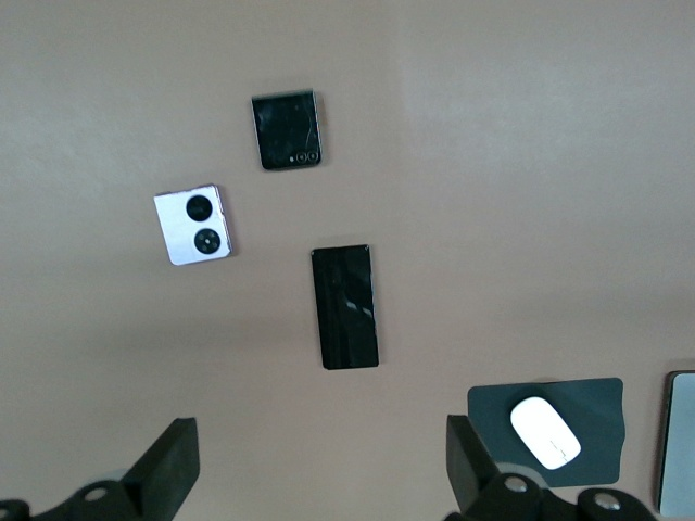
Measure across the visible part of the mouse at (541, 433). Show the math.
Actual size ≈ 5.6 cm
Edge pixels: (527, 445), (561, 419)
Apparent size = √((561 − 527)² + (445 − 419)²) = 43 px
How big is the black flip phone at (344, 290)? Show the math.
Actual size ≈ 15.8 cm
Edge pixels: (340, 247), (352, 368)
Apparent size = √((352 − 340)² + (368 − 247)²) = 122 px
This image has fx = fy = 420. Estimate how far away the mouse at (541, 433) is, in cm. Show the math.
Distance = focal length × actual size / apparent size = 420 × 5.6 / 43 = 54.7 cm
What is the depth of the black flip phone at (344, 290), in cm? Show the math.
Distance = focal length × actual size / apparent size = 420 × 15.8 / 122 = 54.4 cm
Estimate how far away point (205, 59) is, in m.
0.475
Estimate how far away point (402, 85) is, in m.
0.479
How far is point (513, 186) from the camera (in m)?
0.501
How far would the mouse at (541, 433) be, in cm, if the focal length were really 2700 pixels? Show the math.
Distance = focal length × actual size / apparent size = 2700 × 5.6 / 43 = 351.6 cm
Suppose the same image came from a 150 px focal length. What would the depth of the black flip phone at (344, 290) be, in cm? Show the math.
Distance = focal length × actual size / apparent size = 150 × 15.8 / 122 = 19.4 cm
